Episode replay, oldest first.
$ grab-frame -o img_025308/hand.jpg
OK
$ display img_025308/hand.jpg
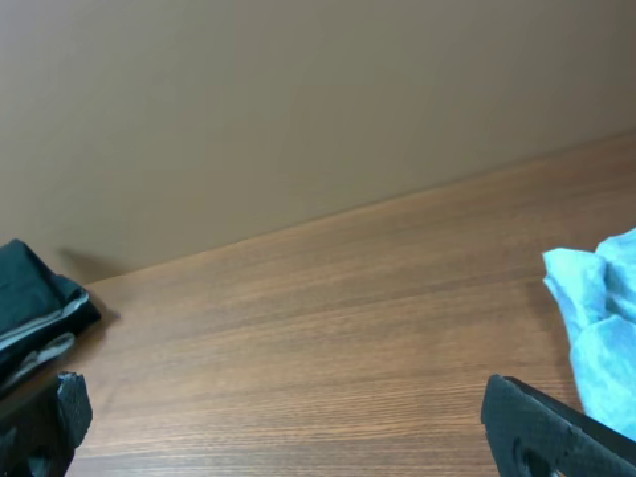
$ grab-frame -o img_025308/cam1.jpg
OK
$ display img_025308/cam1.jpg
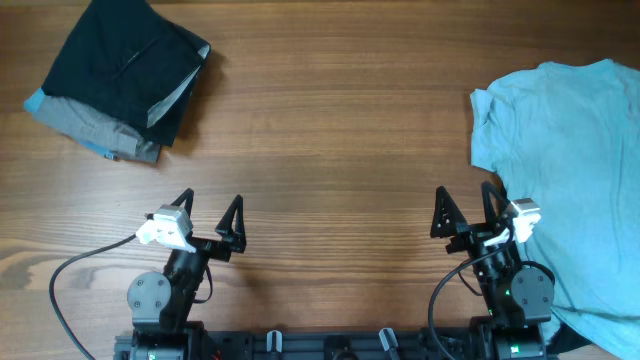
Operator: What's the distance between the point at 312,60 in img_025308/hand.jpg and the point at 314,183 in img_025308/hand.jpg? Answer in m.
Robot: 0.168 m
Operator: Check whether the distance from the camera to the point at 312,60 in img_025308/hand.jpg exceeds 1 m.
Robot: no
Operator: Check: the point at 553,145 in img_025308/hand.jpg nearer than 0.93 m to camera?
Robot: yes
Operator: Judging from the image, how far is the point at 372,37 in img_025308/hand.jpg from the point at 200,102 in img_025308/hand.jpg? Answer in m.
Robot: 0.241 m
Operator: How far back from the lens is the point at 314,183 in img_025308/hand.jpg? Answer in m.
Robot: 0.622 m
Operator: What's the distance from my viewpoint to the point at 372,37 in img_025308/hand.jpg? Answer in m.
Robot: 0.509 m
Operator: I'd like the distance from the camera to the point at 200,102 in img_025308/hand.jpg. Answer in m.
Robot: 0.579 m
